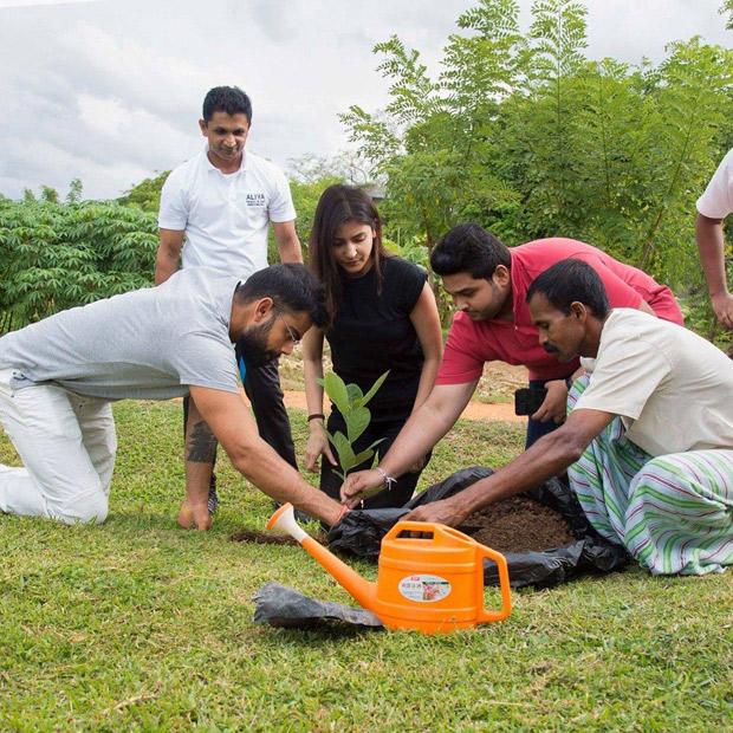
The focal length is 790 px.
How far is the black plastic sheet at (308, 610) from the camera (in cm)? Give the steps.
Endpoints: (253, 596), (381, 627)
Physical size ≈ 34.1 cm
Apparent size = sqrt((381 - 253)^2 + (627 - 596)^2) = 132 px
Depth = focal length * physical size / apparent size = 790 * 34.1 / 132 = 204.1 cm
